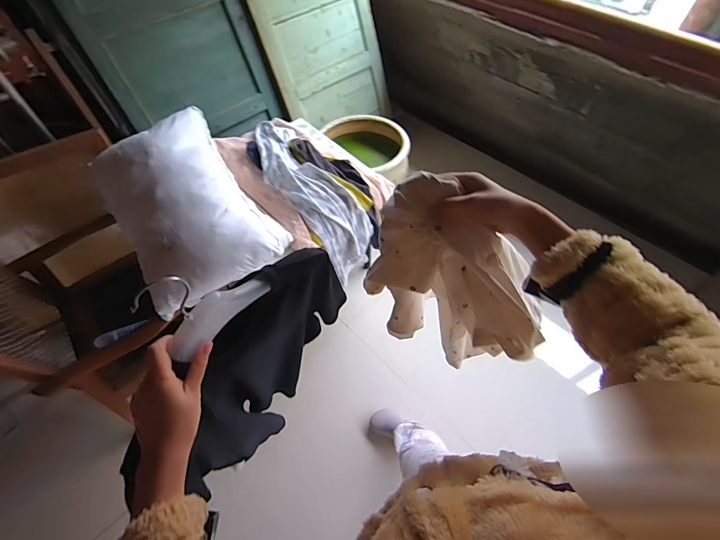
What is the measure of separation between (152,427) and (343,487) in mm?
1457

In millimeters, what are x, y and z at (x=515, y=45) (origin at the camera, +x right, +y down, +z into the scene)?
(800, -1159, 1862)

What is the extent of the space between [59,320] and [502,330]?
1.514m

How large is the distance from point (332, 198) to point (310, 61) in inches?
46.26

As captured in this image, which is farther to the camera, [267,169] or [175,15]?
[175,15]

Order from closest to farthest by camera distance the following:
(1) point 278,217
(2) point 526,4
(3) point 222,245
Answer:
(3) point 222,245, (1) point 278,217, (2) point 526,4

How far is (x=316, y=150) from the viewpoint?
139.1 centimetres

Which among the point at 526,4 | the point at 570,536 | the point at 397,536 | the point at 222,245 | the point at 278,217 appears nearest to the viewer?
the point at 570,536

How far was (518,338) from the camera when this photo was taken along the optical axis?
47.1 cm

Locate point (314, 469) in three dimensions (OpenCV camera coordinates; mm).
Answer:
(-204, 895, 1617)

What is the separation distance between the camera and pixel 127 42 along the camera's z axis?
1.456 m

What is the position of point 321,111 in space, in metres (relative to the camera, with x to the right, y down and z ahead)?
(-0.226, -0.934, 2.126)

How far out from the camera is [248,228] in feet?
3.456

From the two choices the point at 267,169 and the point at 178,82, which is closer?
the point at 267,169

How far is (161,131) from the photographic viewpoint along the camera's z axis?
3.953ft

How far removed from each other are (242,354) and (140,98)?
150.9cm

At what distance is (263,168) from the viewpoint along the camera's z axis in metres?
1.353

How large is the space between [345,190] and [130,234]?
696 millimetres

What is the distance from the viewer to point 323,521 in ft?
5.124

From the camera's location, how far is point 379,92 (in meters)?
2.328

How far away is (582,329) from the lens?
0.409 meters

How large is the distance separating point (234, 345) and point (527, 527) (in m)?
0.417

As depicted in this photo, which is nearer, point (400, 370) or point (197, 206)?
point (197, 206)
